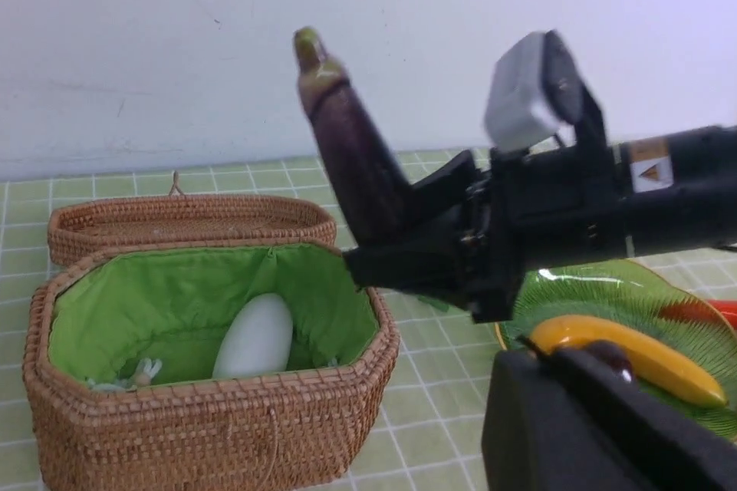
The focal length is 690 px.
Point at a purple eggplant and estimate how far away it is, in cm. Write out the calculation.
Location: (371, 186)
Edges: (317, 146), (372, 122)
Span in pixels = sqrt((372 - 317)^2 + (146 - 122)^2) = 60 px
Physical span ≈ 3.6 cm
Depth = focal length * physical span / span in pixels = 690 * 3.6 / 60 = 41.4 cm
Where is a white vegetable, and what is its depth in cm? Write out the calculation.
Location: (255, 347)
Edges: (225, 336), (291, 336)
Span in pixels = 291 - 225 = 66 px
Physical span ≈ 5.7 cm
Depth = focal length * physical span / span in pixels = 690 * 5.7 / 66 = 59.6 cm
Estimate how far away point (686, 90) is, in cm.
103.0
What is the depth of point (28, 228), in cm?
74.3
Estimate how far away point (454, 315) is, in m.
0.725
